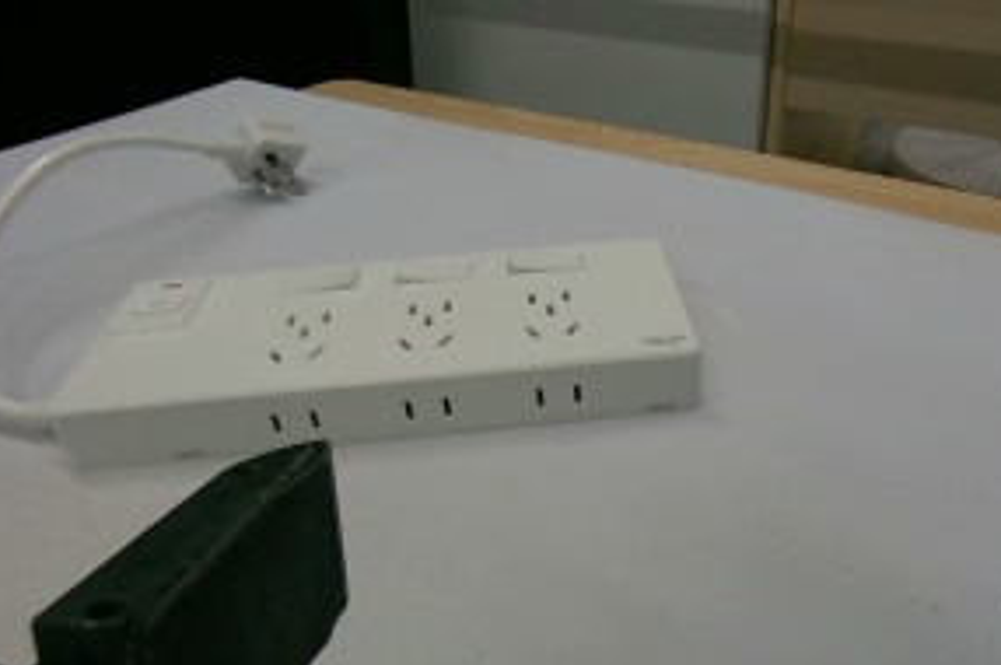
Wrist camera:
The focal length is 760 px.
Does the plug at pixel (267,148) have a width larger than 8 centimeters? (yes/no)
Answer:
No
